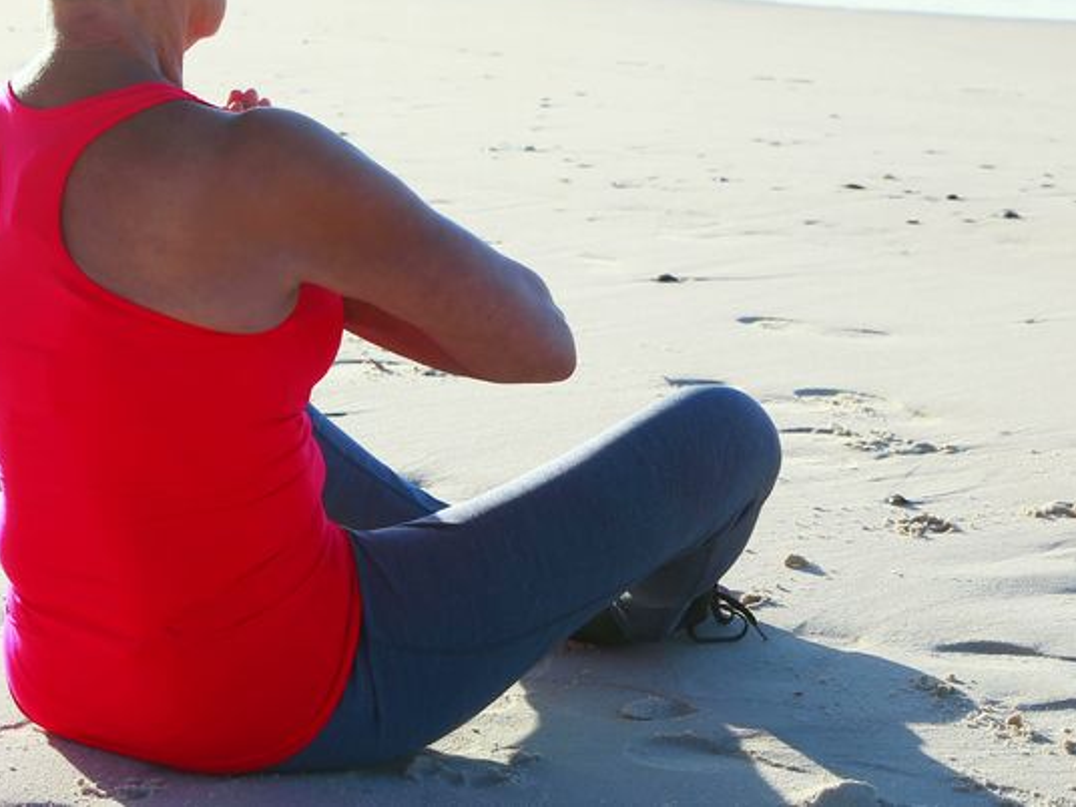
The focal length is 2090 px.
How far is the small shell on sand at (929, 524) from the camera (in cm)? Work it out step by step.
Edges: (893, 528), (956, 523)
Physical size ≈ 10.1 cm
Size in pixels = √((956 - 893)² + (528 - 523)²) = 63 px
Distance = focal length · physical size / size in pixels = 2090 · 10.1 / 63 = 335.1 cm
